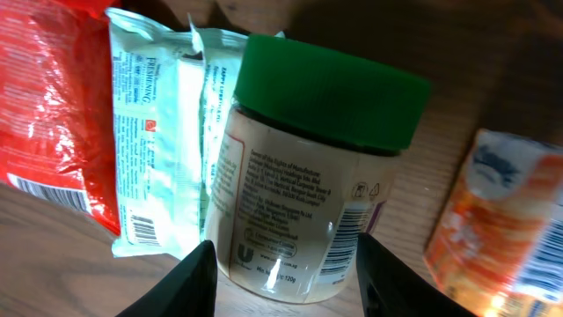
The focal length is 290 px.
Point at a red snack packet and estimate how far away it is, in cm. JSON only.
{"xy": [57, 152], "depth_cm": 13.4}
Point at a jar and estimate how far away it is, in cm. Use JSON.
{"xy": [325, 113], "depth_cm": 7.9}
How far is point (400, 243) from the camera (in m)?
0.15
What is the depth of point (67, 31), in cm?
11.7
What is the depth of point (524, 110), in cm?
12.6
